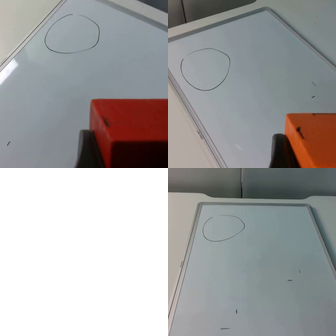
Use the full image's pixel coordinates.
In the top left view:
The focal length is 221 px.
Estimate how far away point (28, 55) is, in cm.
52.5
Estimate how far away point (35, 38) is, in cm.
54.8
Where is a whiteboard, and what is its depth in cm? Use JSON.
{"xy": [49, 95], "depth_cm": 47.4}
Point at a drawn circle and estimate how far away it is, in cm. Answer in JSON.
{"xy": [72, 33], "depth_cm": 54.4}
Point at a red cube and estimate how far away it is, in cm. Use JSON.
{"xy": [135, 133], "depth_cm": 8.2}
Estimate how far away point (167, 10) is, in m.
0.64
